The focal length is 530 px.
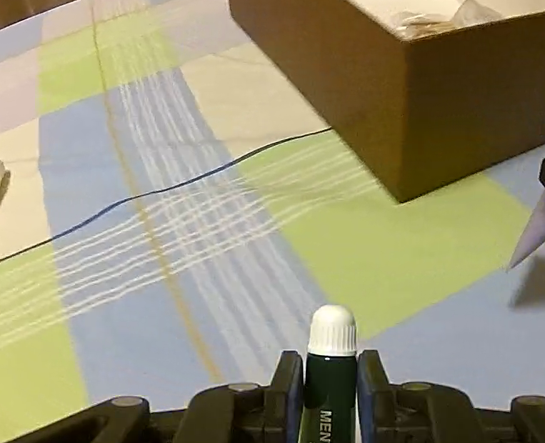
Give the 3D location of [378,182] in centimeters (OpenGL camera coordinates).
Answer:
(7.0, 2.6, -34.7)

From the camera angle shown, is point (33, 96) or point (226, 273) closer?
point (226, 273)

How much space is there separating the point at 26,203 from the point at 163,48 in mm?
227

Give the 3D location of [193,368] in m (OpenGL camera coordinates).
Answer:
(-0.042, -0.075, -0.267)

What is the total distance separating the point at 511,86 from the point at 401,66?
86 millimetres

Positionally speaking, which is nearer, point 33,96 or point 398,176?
point 398,176

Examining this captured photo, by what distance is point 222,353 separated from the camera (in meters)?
0.272

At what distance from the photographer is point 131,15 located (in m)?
0.591

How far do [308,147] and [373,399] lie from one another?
0.952 feet

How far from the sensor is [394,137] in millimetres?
302

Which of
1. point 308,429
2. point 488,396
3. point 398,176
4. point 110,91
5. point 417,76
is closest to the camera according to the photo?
point 308,429

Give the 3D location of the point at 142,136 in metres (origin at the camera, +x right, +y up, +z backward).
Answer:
(-0.105, 0.067, -0.415)

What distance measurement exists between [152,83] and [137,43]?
0.093m

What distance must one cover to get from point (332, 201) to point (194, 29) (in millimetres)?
302

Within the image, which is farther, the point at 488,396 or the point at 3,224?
the point at 3,224

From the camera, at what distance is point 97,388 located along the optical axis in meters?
0.264

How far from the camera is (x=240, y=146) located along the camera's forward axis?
1.282 feet

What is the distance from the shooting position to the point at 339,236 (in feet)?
1.049

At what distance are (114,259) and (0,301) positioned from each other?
0.277 ft

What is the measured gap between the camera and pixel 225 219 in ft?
1.115

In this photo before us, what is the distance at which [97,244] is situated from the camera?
0.339 metres

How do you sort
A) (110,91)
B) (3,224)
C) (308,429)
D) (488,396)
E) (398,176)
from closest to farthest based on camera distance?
(308,429) < (488,396) < (398,176) < (3,224) < (110,91)

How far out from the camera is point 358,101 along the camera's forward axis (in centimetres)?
33.0
